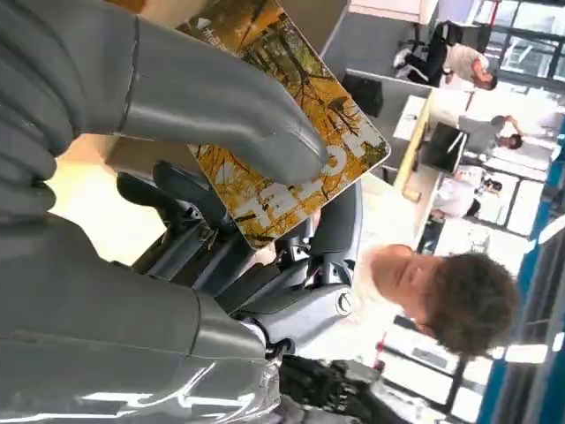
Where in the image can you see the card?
(339, 125)

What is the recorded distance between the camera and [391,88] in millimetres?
2982

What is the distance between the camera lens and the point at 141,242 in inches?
23.41

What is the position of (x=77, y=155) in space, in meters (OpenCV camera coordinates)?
(-0.231, -0.064, 0.456)

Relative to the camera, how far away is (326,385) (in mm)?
1923

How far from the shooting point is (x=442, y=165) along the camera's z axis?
313.1 centimetres

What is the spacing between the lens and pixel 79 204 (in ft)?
1.582

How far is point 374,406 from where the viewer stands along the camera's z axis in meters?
1.803

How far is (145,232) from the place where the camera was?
596 mm

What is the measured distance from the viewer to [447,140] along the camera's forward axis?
311.5 cm

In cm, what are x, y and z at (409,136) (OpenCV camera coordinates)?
(93.8, -55.7, 274.8)
